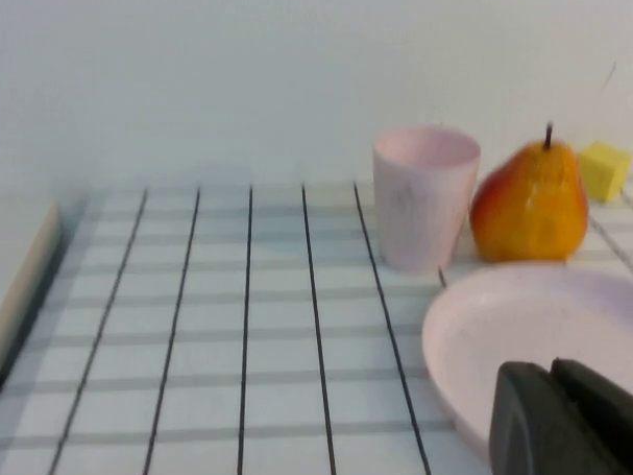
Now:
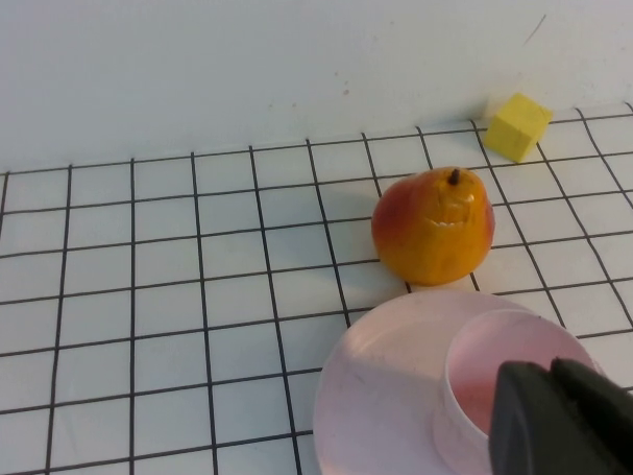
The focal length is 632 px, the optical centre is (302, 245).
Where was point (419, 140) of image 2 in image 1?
hidden
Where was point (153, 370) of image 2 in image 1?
[265, 321]
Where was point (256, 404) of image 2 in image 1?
[363, 347]
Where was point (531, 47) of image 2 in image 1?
[603, 93]
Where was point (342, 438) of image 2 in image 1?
[452, 371]
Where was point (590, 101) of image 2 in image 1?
out of view
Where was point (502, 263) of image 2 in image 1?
[600, 265]
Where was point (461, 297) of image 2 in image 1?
[562, 273]
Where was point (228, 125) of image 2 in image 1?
[336, 156]
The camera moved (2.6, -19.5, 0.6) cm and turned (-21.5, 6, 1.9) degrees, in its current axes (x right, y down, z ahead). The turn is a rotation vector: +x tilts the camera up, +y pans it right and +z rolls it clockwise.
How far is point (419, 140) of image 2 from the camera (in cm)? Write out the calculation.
Match in image 1: hidden, so can't triangulate
Depth ≈ 56.3 cm
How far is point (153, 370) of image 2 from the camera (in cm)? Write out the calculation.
Match in image 1: (265, 321)
Lens distortion: small
Without the rotation = (265, 321) rotated by (21.5, -6, -1.9) degrees = (194, 82)
Parallax in y = 82 - 370 = -288 px
Pixels from centre = 82 - 245 = -163 px
Depth = (focal length * move down - pixels from centre * move ahead) / parallax = (632 * (-19.5) - (-163) * 0.6) / (-288) = (-12324 - (-97.8)) / (-288) = -12226.2 / (-288) = 42.5 cm
